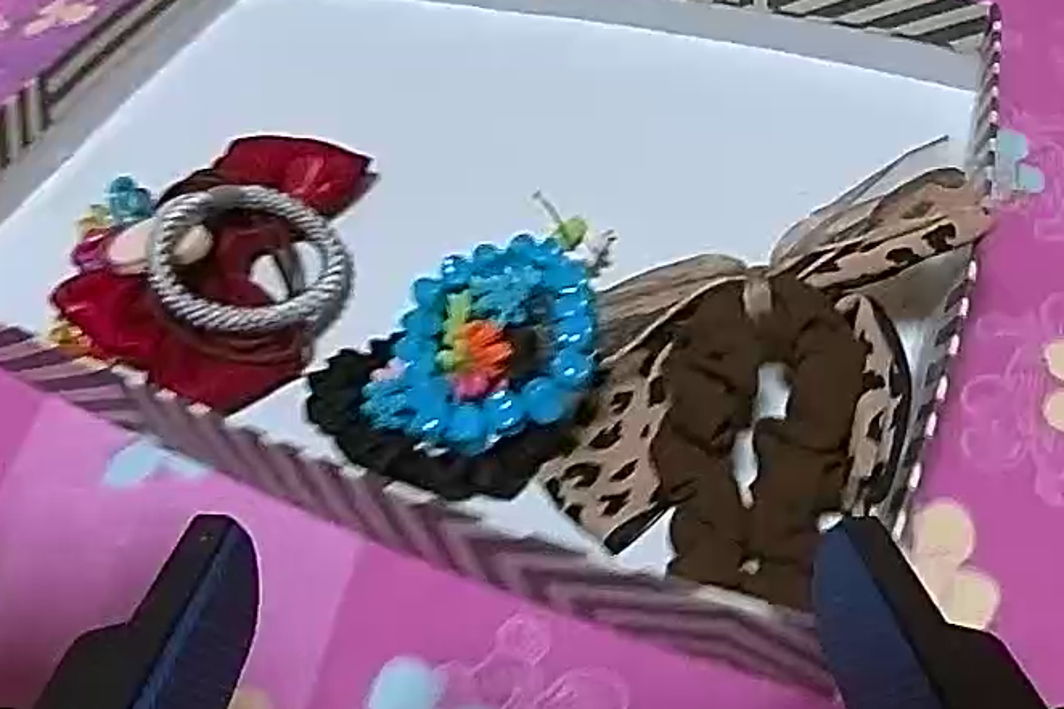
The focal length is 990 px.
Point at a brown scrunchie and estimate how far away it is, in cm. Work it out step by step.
Pixel: (738, 542)
Edges: (662, 418), (850, 451)
Size in pixels = √((850 − 662)² + (451 − 418)²) = 191 px
Actual size ≈ 4.2 cm
Distance = focal length × actual size ÷ size in pixels = 990 × 4.2 ÷ 191 = 21.8 cm
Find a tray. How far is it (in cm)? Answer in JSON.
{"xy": [685, 100], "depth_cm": 33.2}
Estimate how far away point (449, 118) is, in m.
0.343
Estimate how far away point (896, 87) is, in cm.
32.1
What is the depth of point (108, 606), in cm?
22.6
